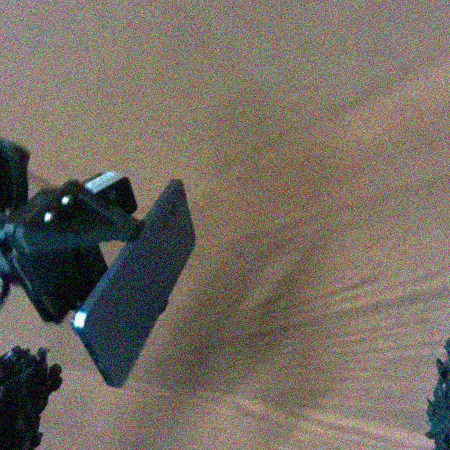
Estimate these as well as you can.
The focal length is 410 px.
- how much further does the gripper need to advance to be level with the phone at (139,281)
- 7.0 inches
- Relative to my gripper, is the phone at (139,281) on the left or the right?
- left
